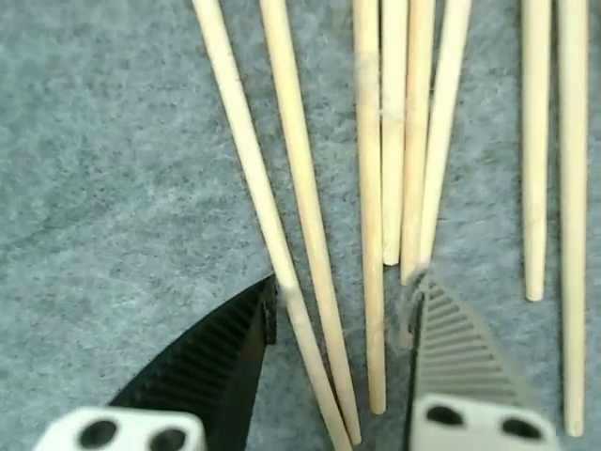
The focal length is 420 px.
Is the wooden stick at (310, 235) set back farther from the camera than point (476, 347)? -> yep
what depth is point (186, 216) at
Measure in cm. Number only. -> 11.7
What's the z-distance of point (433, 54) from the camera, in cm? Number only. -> 10.0
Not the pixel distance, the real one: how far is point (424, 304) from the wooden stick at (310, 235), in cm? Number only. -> 3.5
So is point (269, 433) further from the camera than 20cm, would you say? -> nope
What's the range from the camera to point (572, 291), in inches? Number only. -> 4.8
